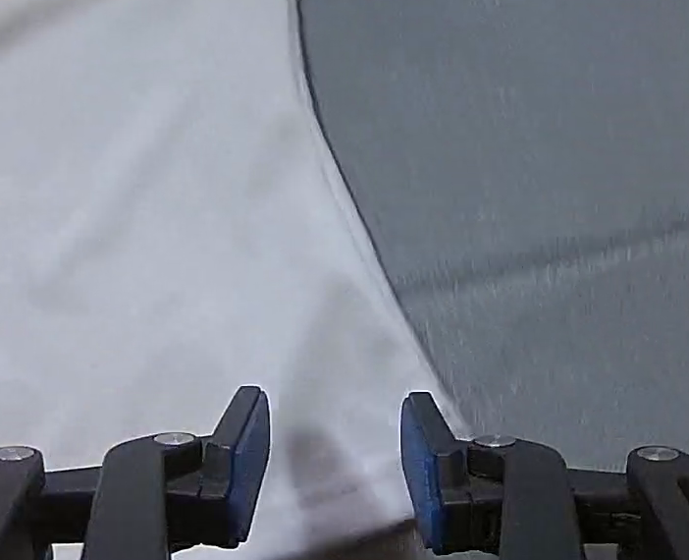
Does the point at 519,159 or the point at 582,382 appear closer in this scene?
the point at 582,382

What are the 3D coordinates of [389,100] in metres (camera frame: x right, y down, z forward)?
(0.014, -0.057, 0.231)

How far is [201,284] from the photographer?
215 mm

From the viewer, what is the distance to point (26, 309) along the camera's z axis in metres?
0.22

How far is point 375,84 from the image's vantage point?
0.772 ft

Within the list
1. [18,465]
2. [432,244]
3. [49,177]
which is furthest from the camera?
[49,177]

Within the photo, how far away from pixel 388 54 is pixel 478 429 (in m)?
0.13

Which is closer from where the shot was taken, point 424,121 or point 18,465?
point 18,465

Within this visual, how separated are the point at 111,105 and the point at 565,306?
6.85 inches

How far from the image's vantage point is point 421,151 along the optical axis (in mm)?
220

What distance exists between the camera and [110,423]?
201 mm

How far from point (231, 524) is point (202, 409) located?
103 mm

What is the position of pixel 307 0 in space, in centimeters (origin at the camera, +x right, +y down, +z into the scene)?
(-1.4, -10.4, 25.9)

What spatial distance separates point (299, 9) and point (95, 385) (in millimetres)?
153

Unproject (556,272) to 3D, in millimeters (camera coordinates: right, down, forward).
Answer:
(57, -2, 194)

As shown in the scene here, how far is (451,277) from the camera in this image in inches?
7.87

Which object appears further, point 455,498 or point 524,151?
point 524,151

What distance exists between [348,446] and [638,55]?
0.15 m

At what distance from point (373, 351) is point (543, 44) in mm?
118

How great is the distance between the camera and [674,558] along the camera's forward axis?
0.216ft

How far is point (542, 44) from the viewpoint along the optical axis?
22.8cm

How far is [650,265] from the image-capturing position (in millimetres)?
188

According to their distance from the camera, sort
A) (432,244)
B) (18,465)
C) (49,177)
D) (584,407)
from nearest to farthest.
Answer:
(18,465) < (584,407) < (432,244) < (49,177)
